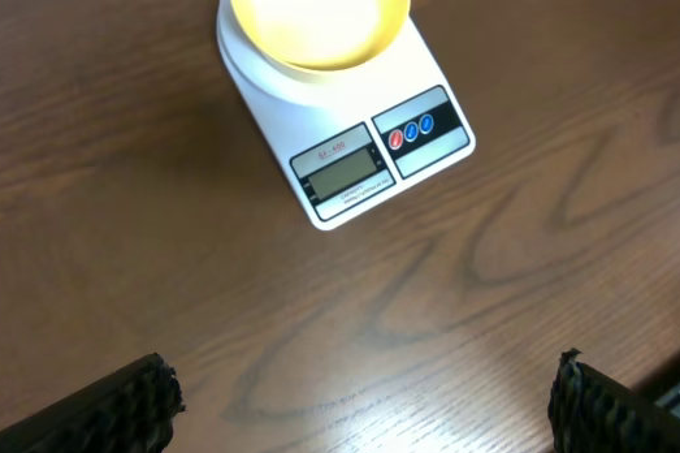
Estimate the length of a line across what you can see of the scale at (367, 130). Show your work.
Real size ≈ 15.0 cm
Edge pixels: (259, 125), (420, 37)
Apparent size = sqrt((420 - 259)^2 + (125 - 37)^2) = 183 px
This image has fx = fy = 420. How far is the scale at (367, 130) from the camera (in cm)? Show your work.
Depth = focal length * real size / apparent size = 420 * 15.0 / 183 = 34.4 cm
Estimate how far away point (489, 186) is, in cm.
36.3
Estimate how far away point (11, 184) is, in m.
0.314
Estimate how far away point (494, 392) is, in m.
0.343
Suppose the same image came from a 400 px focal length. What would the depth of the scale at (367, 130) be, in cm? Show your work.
Depth = focal length * real size / apparent size = 400 * 15.0 / 183 = 32.8 cm
